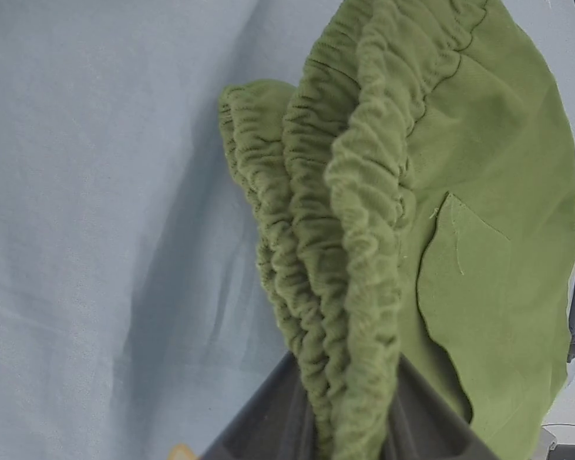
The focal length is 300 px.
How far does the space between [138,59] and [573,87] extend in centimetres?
59.6

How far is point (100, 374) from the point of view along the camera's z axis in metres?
0.093

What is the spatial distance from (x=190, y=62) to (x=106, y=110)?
1.20 inches

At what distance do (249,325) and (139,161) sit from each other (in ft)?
0.232

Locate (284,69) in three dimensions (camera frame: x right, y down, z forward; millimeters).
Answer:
(-3, -61, 107)

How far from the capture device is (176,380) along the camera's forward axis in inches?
4.23

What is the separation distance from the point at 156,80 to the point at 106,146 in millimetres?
26

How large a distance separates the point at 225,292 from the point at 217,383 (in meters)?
0.038

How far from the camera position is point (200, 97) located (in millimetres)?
93

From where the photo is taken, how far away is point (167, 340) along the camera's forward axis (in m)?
0.104

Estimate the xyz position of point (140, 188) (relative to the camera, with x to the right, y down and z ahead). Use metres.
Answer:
(-0.046, -0.012, 0.091)

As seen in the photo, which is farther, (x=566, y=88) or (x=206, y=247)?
(x=566, y=88)

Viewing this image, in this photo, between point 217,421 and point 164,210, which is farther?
point 217,421

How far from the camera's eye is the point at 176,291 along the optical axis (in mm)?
103

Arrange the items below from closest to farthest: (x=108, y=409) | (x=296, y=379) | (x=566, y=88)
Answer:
(x=296, y=379) < (x=108, y=409) < (x=566, y=88)

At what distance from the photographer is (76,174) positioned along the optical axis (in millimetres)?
83

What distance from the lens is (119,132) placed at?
86 millimetres

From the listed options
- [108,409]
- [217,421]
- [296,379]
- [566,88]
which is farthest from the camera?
[566,88]

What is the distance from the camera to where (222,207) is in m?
0.106

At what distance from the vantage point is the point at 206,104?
3.74 inches

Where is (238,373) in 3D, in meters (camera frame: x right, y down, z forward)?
(-0.021, 0.057, 0.119)

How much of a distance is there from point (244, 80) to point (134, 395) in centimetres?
11.8

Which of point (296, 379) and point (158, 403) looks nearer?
point (296, 379)
